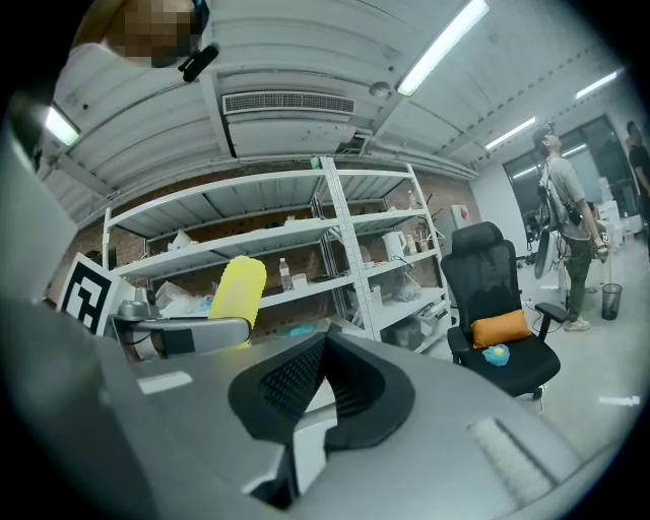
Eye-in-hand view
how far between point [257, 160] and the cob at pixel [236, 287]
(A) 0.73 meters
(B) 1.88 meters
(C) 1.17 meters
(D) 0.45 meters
B
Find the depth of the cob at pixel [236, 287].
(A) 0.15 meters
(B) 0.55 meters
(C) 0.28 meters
A
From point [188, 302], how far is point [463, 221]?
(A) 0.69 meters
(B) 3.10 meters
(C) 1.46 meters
B
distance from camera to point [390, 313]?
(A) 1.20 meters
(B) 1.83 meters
A
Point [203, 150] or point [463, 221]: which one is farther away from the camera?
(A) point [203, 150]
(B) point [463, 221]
B
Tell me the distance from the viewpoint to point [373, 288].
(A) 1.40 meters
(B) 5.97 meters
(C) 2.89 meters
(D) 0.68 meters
A
